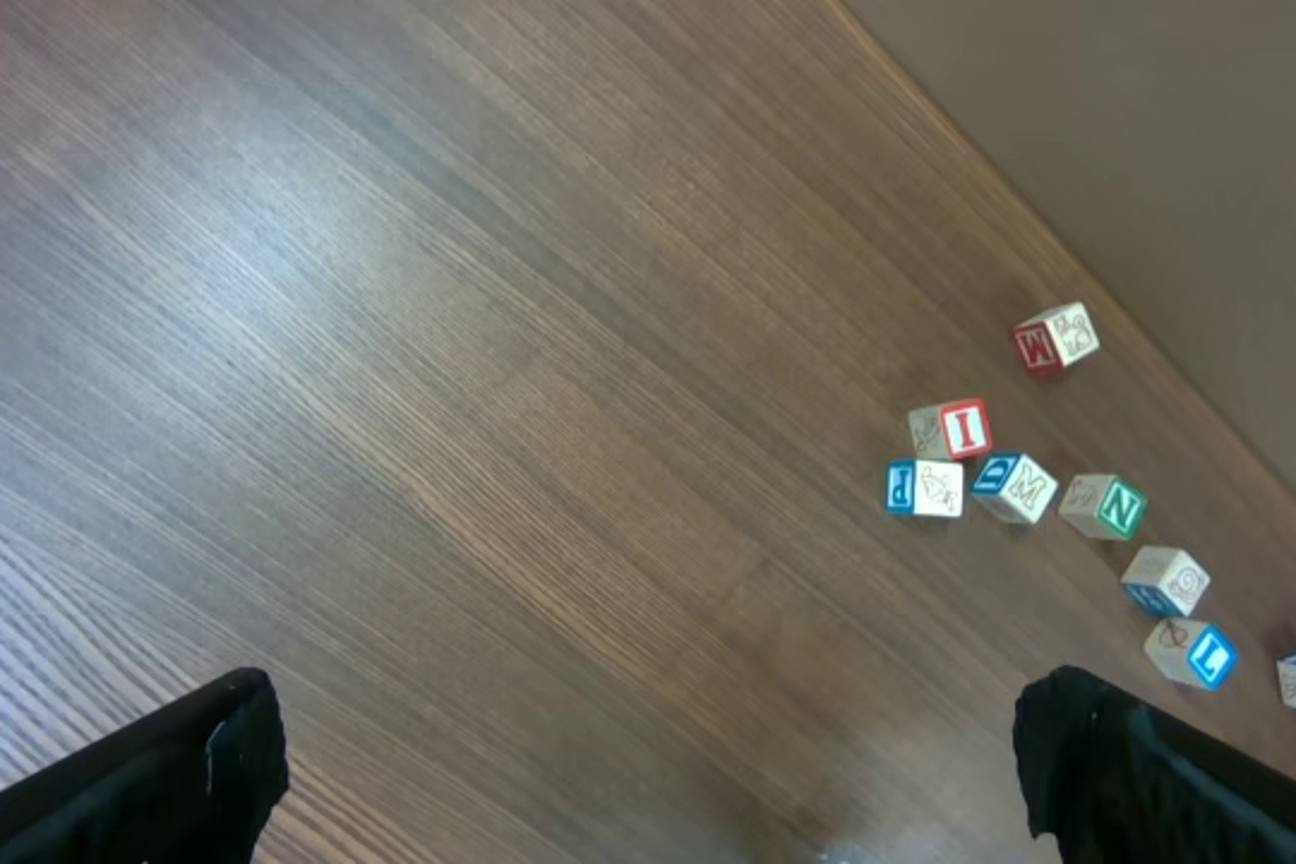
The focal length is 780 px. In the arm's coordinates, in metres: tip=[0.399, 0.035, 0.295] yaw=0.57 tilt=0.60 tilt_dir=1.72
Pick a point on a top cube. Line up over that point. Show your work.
Top cube: at (1054, 337)
Spot straight below the gripper: (497, 550)
Error right in the image: about 0.318 m
Error up in the image: about 0.123 m
Image right, in the arm's axes = (cos(yaw), sin(yaw)) = (cos(0.57), sin(0.57)) = (0.842, 0.540)
Image up, in the arm's axes = (-sin(yaw), cos(yaw)) = (-0.540, 0.842)
Move = error right * image right + error up * image up = 0.318 * (0.842, 0.540) + 0.123 * (-0.540, 0.842) = (0.201, 0.275) m
New position = tip + move = (0.399, 0.035) + (0.201, 0.275) = (0.600, 0.310) m
Length of the move = sqrt(0.201^2 + 0.275^2) = 0.341 m
Lined up to begin with (within 0.02 m)? 0.341 >= 0.02, so no
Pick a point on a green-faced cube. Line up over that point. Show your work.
Green-faced cube: at (1102, 507)
Spot straight below the gripper: (497, 550)
Error right in the image: about 0.349 m
Error up in the image: about 0.022 m
Image right, in the arm's axes = (cos(yaw), sin(yaw)) = (cos(0.57), sin(0.57)) = (0.842, 0.540)
Image up, in the arm's axes = (-sin(yaw), cos(yaw)) = (-0.540, 0.842)
Move = error right * image right + error up * image up = 0.349 * (0.842, 0.540) + 0.022 * (-0.540, 0.842) = (0.282, 0.207) m
New position = tip + move = (0.399, 0.035) + (0.282, 0.207) = (0.681, 0.242) m
Length of the move = sqrt(0.282^2 + 0.207^2) = 0.350 m
Lined up to begin with (within 0.02 m)? 0.350 >= 0.02, so no
